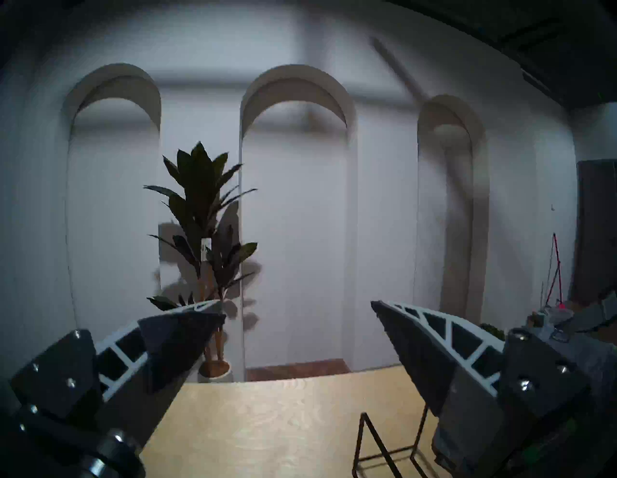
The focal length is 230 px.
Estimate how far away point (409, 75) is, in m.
1.634
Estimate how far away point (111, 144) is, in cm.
141.9
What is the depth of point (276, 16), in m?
1.402
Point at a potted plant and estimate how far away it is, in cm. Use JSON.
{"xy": [202, 178], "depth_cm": 113.1}
